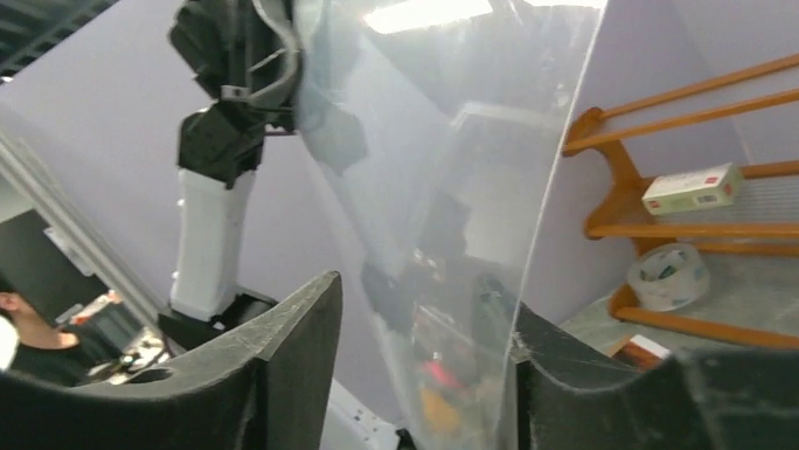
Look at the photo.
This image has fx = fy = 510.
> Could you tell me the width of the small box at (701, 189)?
That'd be about 5.4 centimetres.
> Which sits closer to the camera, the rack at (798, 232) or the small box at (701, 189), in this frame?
the rack
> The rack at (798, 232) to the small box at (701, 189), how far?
The distance is about 14.5 centimetres.
